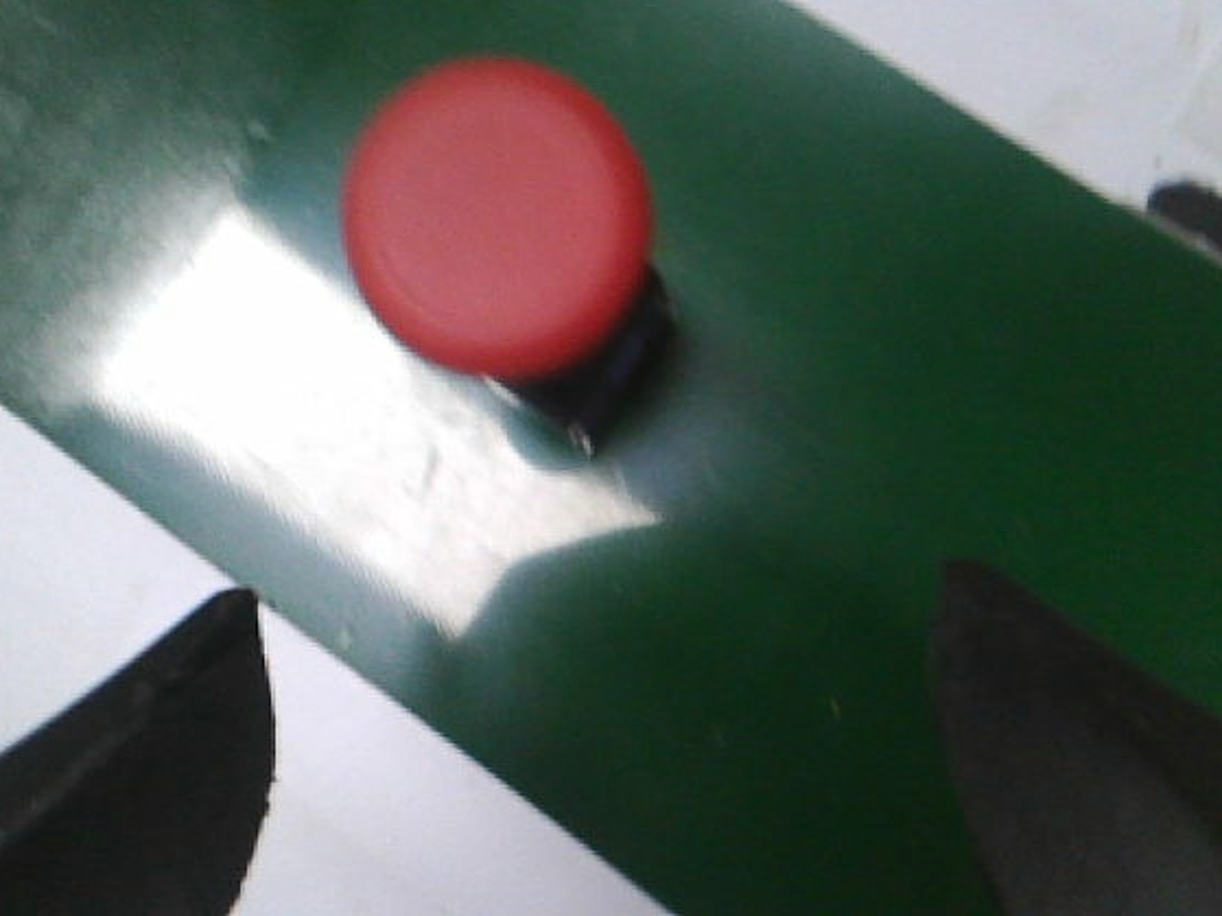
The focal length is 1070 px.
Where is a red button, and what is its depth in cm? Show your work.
Position in the image: (497, 195)
Edge pixels: (498, 60), (498, 377)
Size in the image = 377 - 60 = 317 px
Physical size ≈ 3.3 cm
Distance = focal length · physical size / size in the image = 1070 · 3.3 / 317 = 11.1 cm
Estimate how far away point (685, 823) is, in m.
0.187
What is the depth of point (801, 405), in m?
0.197
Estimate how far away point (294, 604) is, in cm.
19.6
